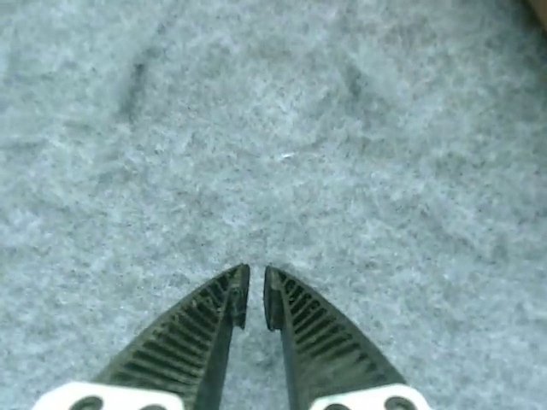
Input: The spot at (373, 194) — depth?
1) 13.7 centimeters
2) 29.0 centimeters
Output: 1) 13.7 centimeters
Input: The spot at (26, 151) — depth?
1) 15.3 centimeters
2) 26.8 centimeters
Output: 1) 15.3 centimeters
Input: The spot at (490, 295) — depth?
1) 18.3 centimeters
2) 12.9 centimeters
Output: 2) 12.9 centimeters
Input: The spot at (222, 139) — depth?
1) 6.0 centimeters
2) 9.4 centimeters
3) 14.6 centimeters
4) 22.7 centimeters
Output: 3) 14.6 centimeters
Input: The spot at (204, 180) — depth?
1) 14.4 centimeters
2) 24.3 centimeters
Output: 1) 14.4 centimeters
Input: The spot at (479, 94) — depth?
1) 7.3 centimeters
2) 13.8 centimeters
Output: 2) 13.8 centimeters
